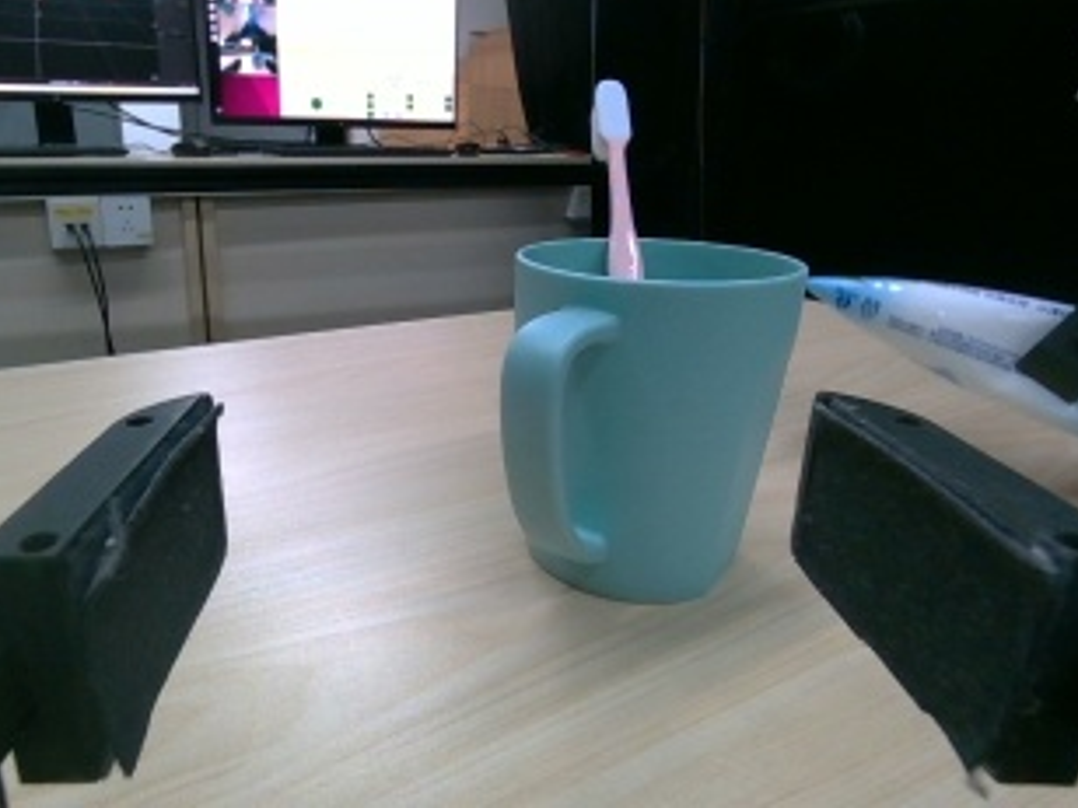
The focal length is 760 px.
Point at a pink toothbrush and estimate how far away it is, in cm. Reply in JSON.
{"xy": [614, 180], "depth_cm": 27.3}
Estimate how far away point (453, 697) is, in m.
0.194
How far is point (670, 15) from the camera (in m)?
1.399
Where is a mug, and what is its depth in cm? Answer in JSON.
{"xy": [652, 417], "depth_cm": 20.5}
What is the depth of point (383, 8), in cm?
173.1
